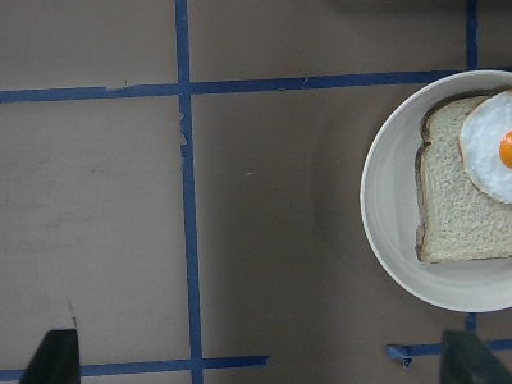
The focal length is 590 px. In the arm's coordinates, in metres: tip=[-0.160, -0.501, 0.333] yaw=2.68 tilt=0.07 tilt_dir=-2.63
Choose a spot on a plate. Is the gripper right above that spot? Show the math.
Plate: at (480, 286)
Going straight down, the gripper lands at: (212, 177)
Gap right in the image ≈ 0.225 m
Gap up in the image ≈ -0.096 m
Image right, in the arm's axes = (cos(yaw), sin(yaw)) = (cos(2.68), sin(2.68)) = (-0.895, 0.445)
Image up, in the arm's axes = (-sin(yaw), cos(yaw)) = (-0.445, -0.895)
Move = gap right * image right + gap up * image up = 0.225 * (-0.895, 0.445) + (-0.096) * (-0.445, -0.895) = (-0.159, 0.186) m
New position = tip + move = (-0.160, -0.501) + (-0.159, 0.186) = (-0.319, -0.315) m
Distance to move = sqrt((-0.159)^2 + 0.186^2) = 0.245 m
Lined up (within 0.02 m)? 0.245 >= 0.02, so no
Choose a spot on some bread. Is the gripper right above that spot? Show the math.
Bread: at (466, 225)
Going straight down, the gripper lands at: (212, 177)
Gap right in the image ≈ 0.208 m
Gap up in the image ≈ -0.042 m
Image right, in the arm's axes = (cos(yaw), sin(yaw)) = (cos(2.68), sin(2.68)) = (-0.895, 0.445)
Image up, in the arm's axes = (-sin(yaw), cos(yaw)) = (-0.445, -0.895)
Move = gap right * image right + gap up * image up = 0.208 * (-0.895, 0.445) + (-0.042) * (-0.445, -0.895) = (-0.167, 0.130) m
New position = tip + move = (-0.160, -0.501) + (-0.167, 0.130) = (-0.327, -0.371) m
Distance to move = sqrt((-0.167)^2 + 0.130^2) = 0.212 m
Lined up (within 0.02 m)? 0.212 >= 0.02, so no
